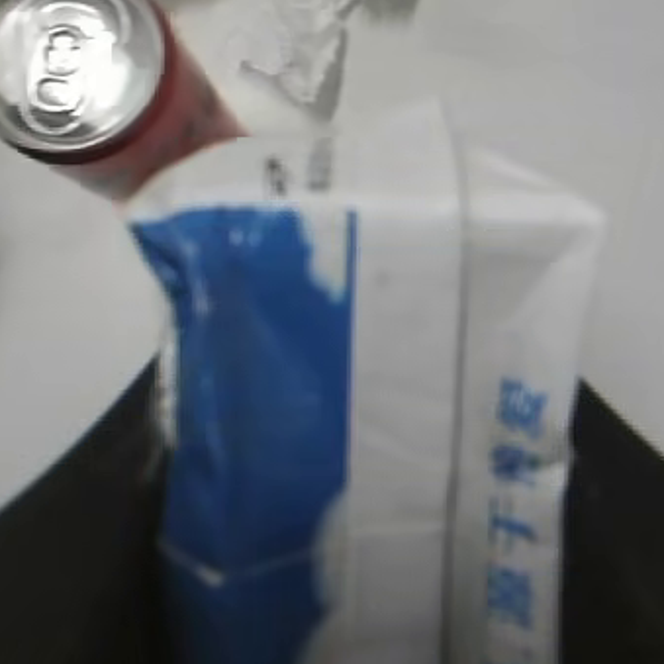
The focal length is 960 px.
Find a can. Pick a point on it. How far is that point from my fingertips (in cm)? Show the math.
Where the fingertips would meet: at (357, 397), depth ≈ 12.1 cm
Can: at (81, 75), depth ≈ 25.3 cm
Ahead = object depth − fingertip depth = 25.3 − 12.1 = 13.2 cm
Right of the fingertips ≈ -7.4 cm
Down from the fingertips ≈ -5.7 cm
Distance = √(ahead² + right² + down²) = √(13.2² + (-7.4)² + (-5.7)²) = 16.2 cm
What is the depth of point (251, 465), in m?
0.074
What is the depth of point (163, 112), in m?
0.258
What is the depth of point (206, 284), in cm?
7.3
